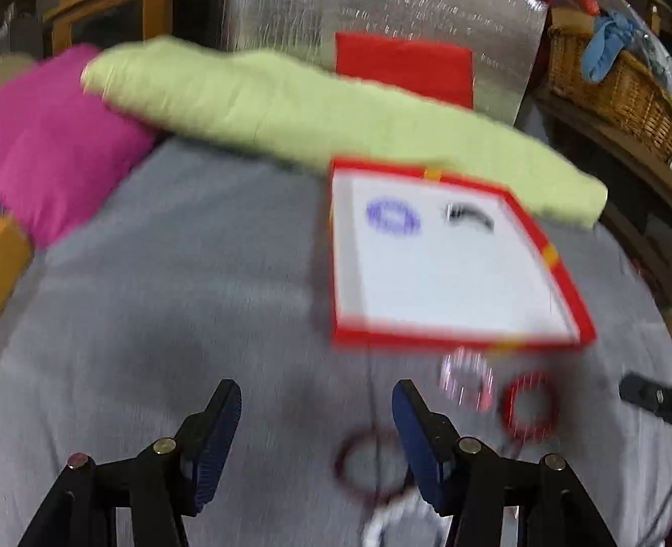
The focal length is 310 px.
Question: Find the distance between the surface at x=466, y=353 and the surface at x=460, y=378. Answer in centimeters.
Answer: I get 2.3cm.

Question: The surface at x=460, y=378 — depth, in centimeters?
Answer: Approximately 20.7cm.

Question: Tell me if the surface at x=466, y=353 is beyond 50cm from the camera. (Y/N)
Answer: N.

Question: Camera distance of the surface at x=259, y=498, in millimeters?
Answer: 133mm.

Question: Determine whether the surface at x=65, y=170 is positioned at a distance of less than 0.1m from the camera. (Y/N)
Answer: N.

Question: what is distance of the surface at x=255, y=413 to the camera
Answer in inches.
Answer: Around 6.7in.

